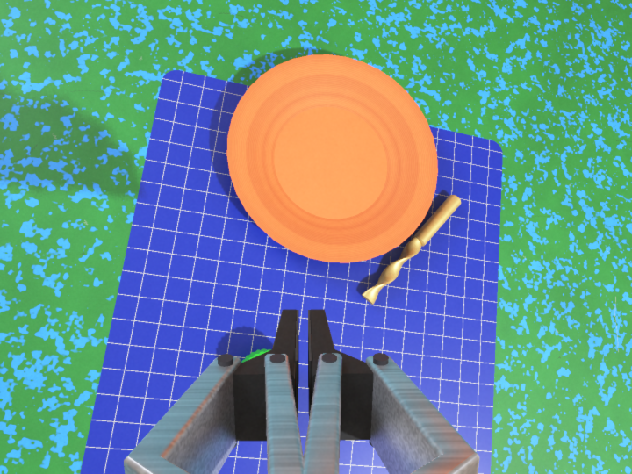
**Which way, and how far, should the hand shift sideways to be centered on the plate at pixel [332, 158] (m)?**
I'd say 0.021 meters to the right.

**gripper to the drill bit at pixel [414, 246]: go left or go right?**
It's right for the drill bit at pixel [414, 246].

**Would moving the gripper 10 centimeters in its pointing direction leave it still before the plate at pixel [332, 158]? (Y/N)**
Y

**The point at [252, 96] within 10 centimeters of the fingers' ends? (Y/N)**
N

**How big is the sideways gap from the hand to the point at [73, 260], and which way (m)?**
About 0.143 meters to the left, I think.

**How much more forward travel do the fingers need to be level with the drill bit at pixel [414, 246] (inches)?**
Approx. 6.3 inches.

